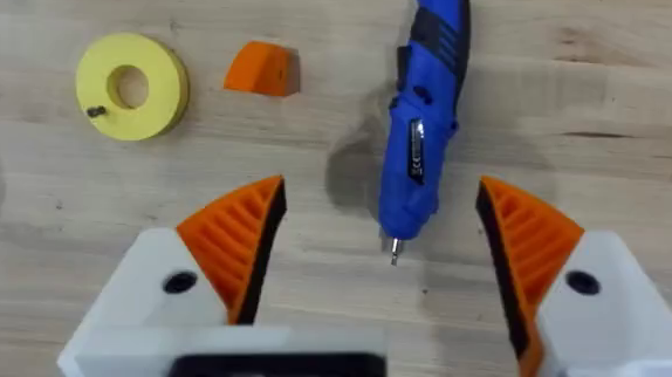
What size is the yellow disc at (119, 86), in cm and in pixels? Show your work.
True size ~ 9.2 cm
Edge pixels: (76, 86), (187, 86)
Size in the image = 187 - 76 = 111 px
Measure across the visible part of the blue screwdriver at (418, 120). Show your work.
True size ~ 5.4 cm
Edge pixels: (390, 116), (457, 127)
Size in the image = sqrt((457 - 390)**2 + (127 - 116)**2) = 68 px
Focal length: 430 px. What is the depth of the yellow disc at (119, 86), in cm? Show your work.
Distance from the camera = focal length * true size / size in the image = 430 * 9.2 / 111 = 35.6 cm
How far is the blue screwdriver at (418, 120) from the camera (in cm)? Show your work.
Distance from the camera = focal length * true size / size in the image = 430 * 5.4 / 68 = 34.1 cm
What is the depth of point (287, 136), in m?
0.37
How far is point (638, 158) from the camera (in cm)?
36.3
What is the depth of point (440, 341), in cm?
38.8
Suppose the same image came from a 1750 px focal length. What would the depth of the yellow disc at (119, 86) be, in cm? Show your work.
Distance from the camera = focal length * true size / size in the image = 1750 * 9.2 / 111 = 145.0 cm
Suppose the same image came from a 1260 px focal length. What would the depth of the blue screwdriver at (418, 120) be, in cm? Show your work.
Distance from the camera = focal length * true size / size in the image = 1260 * 5.4 / 68 = 100.1 cm
